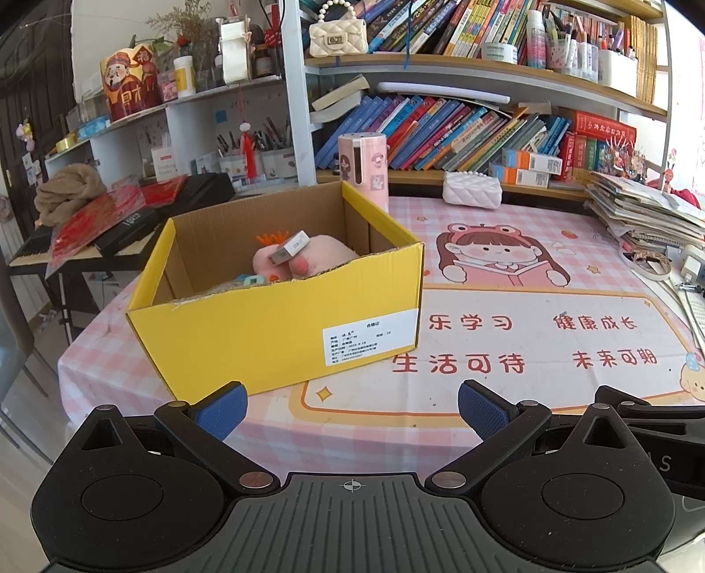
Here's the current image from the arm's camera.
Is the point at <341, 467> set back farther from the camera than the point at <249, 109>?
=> no
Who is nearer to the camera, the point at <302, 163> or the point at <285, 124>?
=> the point at <302, 163>
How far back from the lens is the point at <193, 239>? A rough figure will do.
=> 39 centimetres
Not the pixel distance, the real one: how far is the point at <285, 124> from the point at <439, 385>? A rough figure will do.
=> 92 centimetres
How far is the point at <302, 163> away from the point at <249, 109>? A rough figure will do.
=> 43 centimetres
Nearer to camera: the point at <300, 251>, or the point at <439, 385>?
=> the point at <439, 385>
